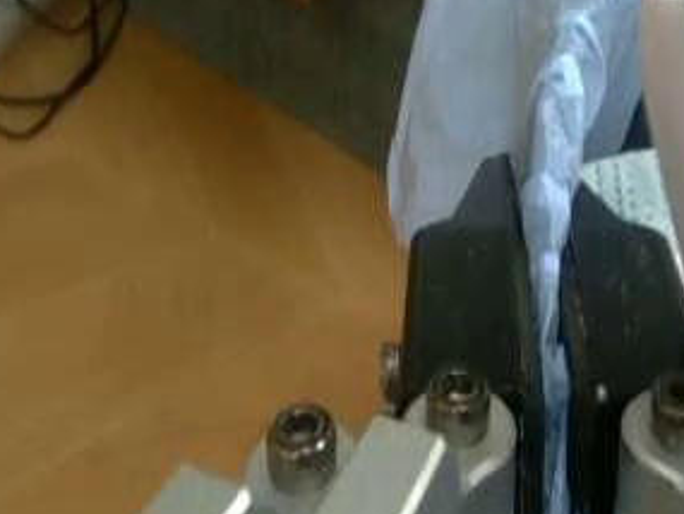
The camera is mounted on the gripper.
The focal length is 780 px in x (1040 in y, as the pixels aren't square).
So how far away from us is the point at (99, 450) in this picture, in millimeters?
It's roughly 886 millimeters from the lens.
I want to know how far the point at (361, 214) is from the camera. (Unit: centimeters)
Roughly 114.8 centimeters from the viewpoint.
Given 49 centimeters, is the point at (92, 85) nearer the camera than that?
no
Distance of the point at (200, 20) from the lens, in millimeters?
Depth: 1114 millimeters.
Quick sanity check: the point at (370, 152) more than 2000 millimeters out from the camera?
no
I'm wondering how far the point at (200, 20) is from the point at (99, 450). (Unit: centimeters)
They're about 46.6 centimeters apart.
